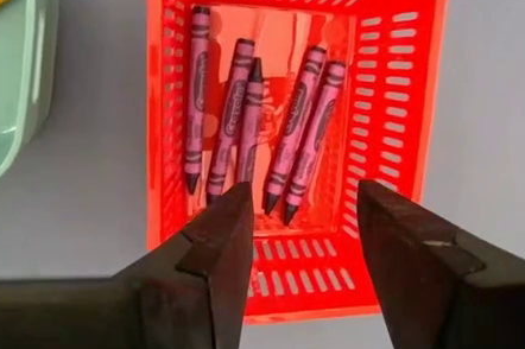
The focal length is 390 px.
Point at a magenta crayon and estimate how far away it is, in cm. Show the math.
Position in the image: (301, 102)
Edges: (268, 213), (318, 46)
Span in pixels = sqrt((318 - 268)^2 + (213 - 46)^2) = 174 px
Real span ≈ 9.1 cm
Depth = focal length * real span / span in pixels = 390 * 9.1 / 174 = 20.4 cm
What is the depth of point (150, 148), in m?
0.140
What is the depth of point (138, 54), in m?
0.185
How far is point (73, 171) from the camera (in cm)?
18.9
